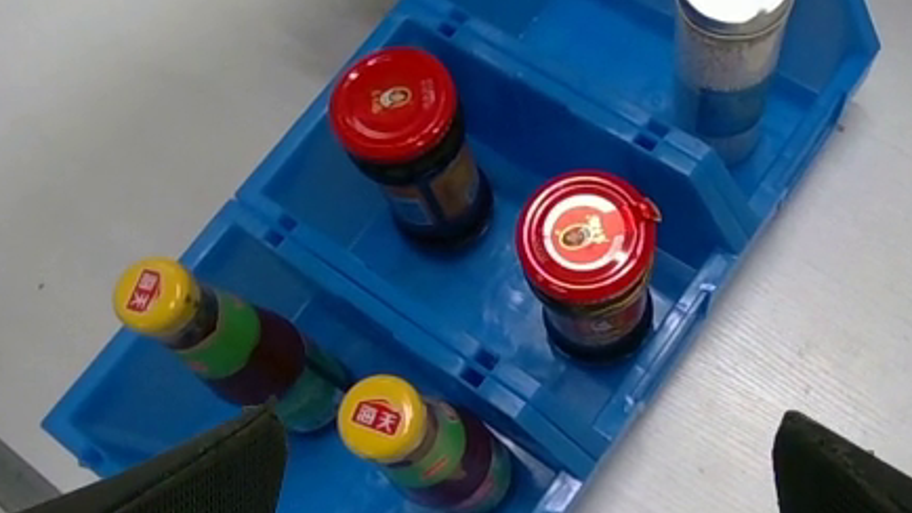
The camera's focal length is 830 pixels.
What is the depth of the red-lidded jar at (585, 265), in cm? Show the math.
Real size ≈ 6.0 cm
Edge pixels: (521, 261), (649, 269)
Apparent size = √((649 − 521)² + (269 − 261)²) = 128 px
Distance = focal length × real size ÷ apparent size = 830 × 6.0 ÷ 128 = 38.9 cm
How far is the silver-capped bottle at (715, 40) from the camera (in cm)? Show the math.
Real size ≈ 5.6 cm
Edge pixels: (676, 30), (778, 56)
Apparent size = √((778 − 676)² + (56 − 30)²) = 105 px
Distance = focal length × real size ÷ apparent size = 830 × 5.6 ÷ 105 = 44.3 cm
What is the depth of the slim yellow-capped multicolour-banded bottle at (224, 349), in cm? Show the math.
Real size ≈ 4.3 cm
Edge pixels: (208, 383), (249, 303)
Apparent size = √((249 − 208)² + (383 − 303)²) = 90 px
Distance = focal length × real size ÷ apparent size = 830 × 4.3 ÷ 90 = 39.7 cm
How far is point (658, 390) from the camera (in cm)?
50.2
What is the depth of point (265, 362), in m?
0.406
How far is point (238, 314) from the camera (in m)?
0.383
